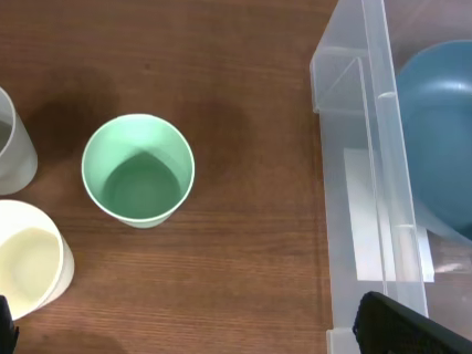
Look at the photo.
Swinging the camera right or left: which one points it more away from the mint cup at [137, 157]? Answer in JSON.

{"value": "right"}

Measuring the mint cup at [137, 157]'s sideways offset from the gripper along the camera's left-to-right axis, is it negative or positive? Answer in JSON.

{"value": "negative"}

